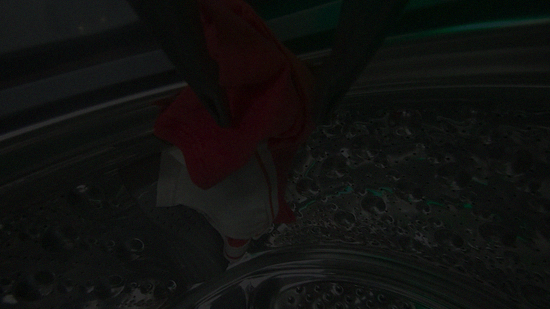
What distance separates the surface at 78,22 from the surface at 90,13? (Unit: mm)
23 mm
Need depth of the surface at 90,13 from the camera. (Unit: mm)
324 mm
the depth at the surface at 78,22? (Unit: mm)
323 mm
